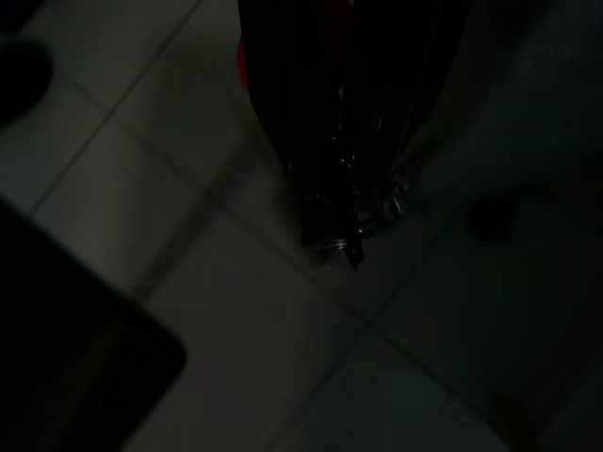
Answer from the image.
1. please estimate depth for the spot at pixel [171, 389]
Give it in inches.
27.5in
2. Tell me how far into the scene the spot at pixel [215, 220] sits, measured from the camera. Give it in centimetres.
67.3cm
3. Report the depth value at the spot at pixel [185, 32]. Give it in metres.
0.664m
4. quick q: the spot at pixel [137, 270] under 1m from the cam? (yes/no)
Yes
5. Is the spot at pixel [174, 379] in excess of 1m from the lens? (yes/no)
No
